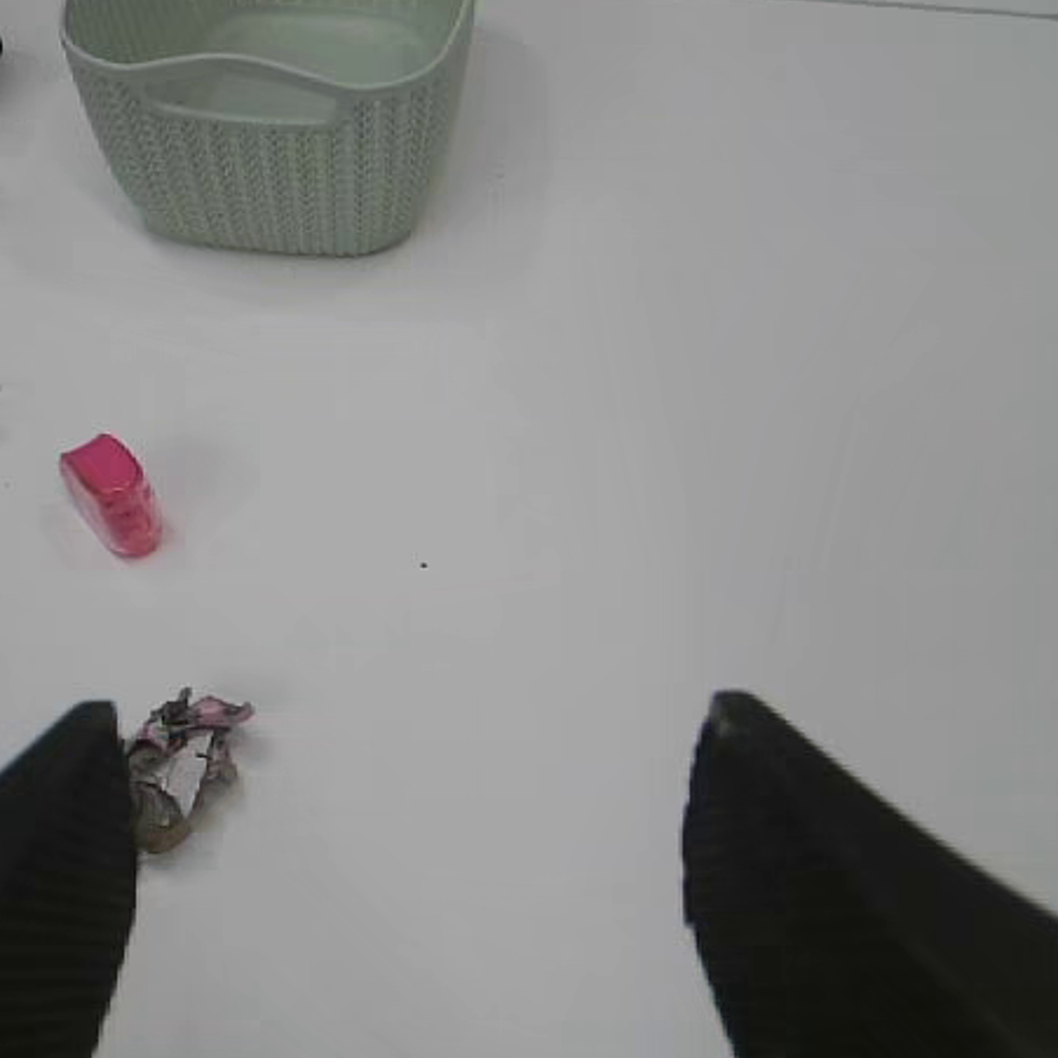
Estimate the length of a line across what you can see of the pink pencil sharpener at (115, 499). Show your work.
Physical size ~ 4.3 cm
Endpoints: (87, 443), (144, 557)
Size in pixels = sqrt((144 - 87)**2 + (557 - 443)**2) = 127 px
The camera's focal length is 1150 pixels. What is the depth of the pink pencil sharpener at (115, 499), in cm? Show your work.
Depth = focal length * physical size / size in pixels = 1150 * 4.3 / 127 = 38.9 cm
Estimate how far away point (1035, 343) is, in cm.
46.6
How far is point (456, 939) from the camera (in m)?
0.325
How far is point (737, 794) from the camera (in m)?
0.102
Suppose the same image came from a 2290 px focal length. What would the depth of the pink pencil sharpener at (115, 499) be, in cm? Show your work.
Depth = focal length * physical size / size in pixels = 2290 * 4.3 / 127 = 77.5 cm
